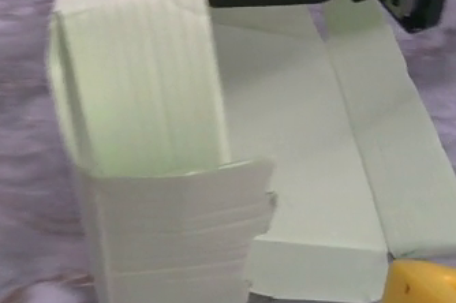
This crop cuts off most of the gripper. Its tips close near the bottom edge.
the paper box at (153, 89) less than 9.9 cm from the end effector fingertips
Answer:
yes
